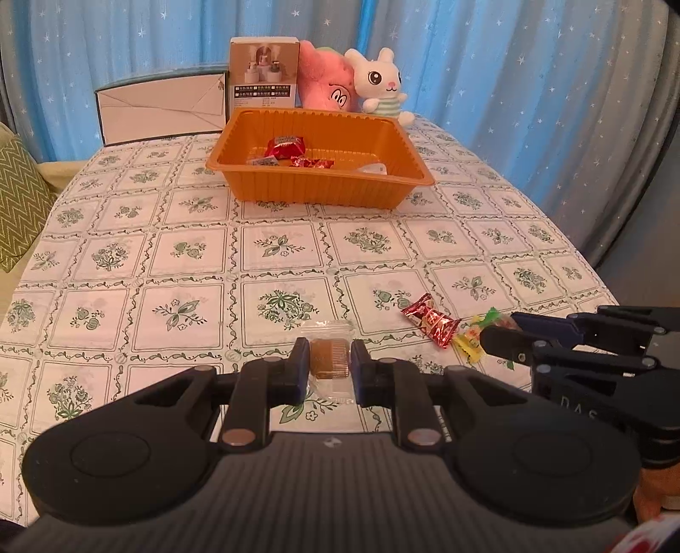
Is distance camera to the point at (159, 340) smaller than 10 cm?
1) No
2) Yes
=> 1
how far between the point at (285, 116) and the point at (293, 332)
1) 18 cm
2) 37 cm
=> 2
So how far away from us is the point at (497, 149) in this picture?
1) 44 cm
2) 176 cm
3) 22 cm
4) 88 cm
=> 4
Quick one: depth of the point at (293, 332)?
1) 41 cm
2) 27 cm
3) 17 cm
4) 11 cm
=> 2
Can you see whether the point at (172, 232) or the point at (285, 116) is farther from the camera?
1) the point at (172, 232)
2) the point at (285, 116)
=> 2
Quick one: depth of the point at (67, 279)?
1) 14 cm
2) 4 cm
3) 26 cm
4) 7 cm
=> 3
